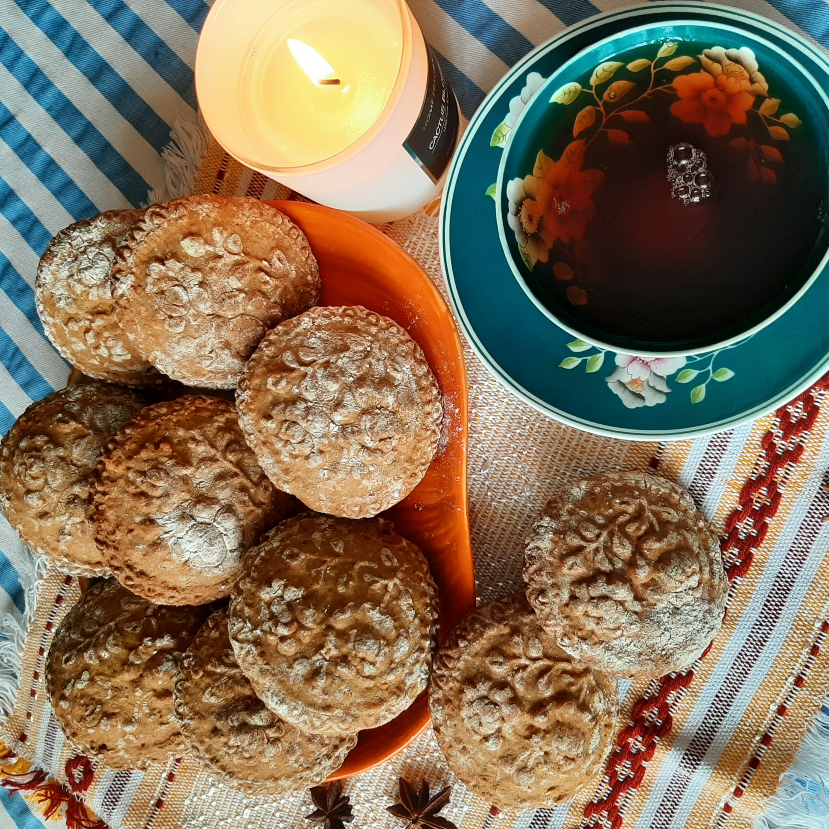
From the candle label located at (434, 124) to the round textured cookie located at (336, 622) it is 16.2 cm.
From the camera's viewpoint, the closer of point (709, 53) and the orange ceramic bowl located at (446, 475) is point (709, 53).
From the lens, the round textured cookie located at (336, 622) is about 32.0 cm away.
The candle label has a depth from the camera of 32.9 cm.
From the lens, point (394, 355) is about 32.9 cm away.
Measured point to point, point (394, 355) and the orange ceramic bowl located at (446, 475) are 5.0 cm apart.
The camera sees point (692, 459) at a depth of 37.1 cm.
